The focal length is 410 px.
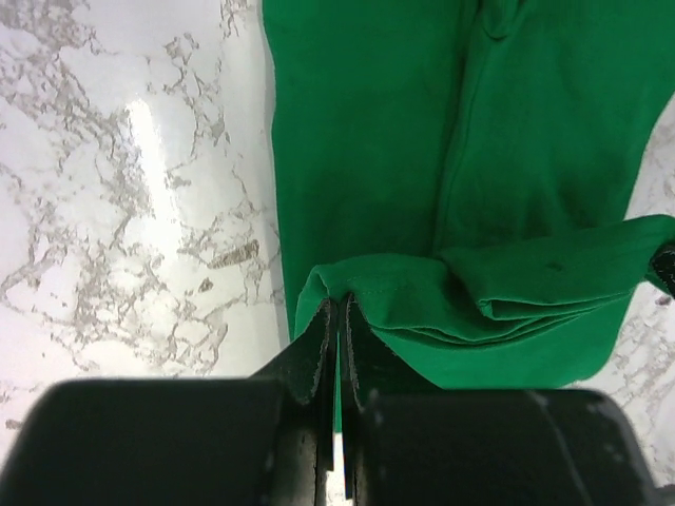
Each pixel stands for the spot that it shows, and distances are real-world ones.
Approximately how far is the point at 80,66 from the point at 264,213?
0.089 meters

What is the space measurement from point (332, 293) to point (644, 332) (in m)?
0.261

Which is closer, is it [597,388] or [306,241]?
[306,241]

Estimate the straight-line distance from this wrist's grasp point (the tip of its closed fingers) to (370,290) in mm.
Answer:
13

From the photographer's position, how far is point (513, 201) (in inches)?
7.94

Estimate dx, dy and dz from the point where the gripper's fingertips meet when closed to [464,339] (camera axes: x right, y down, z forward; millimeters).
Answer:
(47, 13, 4)

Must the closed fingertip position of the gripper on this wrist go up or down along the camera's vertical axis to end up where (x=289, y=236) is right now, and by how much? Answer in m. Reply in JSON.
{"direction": "up", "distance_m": 0.027}

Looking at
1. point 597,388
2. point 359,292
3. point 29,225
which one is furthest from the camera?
point 597,388

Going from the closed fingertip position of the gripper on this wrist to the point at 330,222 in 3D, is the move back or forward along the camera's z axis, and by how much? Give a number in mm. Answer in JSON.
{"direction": "forward", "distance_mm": 45}

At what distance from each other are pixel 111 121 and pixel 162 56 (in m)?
0.033

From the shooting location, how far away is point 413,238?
0.205 metres

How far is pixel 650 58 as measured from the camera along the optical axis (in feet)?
0.617

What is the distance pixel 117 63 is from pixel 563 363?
275 millimetres

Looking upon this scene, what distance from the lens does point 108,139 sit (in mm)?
165

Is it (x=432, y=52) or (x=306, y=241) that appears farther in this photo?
(x=306, y=241)

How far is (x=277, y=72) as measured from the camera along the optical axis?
0.530 ft

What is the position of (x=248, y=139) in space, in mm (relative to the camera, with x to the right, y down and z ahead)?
(-41, -49, 176)

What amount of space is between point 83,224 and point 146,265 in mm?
31

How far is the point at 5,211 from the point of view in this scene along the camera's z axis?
168mm

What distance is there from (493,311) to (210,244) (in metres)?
0.127

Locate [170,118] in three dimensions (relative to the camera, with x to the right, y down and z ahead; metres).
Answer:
(-0.070, -0.055, 0.166)

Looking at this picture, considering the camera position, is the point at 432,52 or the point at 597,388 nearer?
the point at 432,52

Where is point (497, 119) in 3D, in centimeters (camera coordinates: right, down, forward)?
(6.8, -6.0, 18.2)

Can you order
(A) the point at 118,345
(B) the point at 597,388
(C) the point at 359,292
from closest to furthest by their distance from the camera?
(C) the point at 359,292
(A) the point at 118,345
(B) the point at 597,388

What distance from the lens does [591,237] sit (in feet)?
0.568

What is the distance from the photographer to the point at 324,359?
0.294ft

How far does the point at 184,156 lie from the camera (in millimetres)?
174
